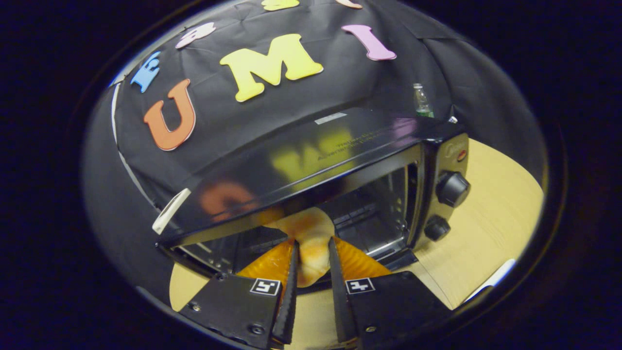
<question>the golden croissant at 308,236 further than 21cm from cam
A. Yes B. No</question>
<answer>B</answer>
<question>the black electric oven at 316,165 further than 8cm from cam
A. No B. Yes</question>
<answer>B</answer>
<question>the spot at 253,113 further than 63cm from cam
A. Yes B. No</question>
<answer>B</answer>
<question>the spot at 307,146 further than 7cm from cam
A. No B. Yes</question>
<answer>B</answer>
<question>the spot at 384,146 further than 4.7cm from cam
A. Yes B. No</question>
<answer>A</answer>
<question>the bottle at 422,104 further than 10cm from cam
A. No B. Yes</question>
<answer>B</answer>
